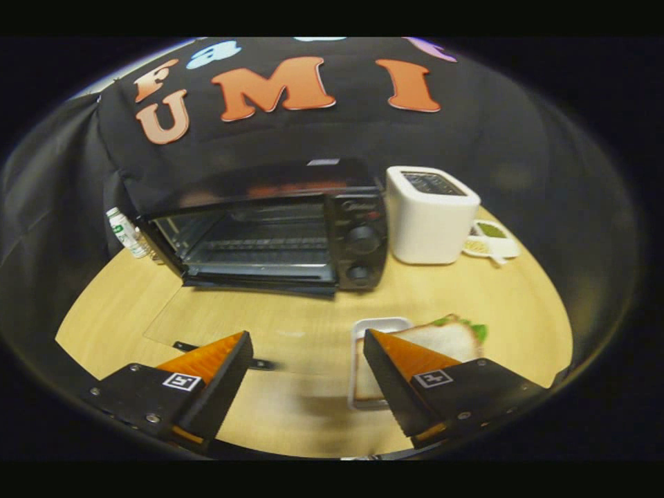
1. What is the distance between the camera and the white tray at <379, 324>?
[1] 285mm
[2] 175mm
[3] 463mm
1
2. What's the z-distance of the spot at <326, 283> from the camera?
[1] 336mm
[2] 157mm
1
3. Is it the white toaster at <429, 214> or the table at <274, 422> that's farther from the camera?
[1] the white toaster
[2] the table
1
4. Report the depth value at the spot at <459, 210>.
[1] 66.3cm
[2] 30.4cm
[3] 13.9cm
2
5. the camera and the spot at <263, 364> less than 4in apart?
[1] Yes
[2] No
2
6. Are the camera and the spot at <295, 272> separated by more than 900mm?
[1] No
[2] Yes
1
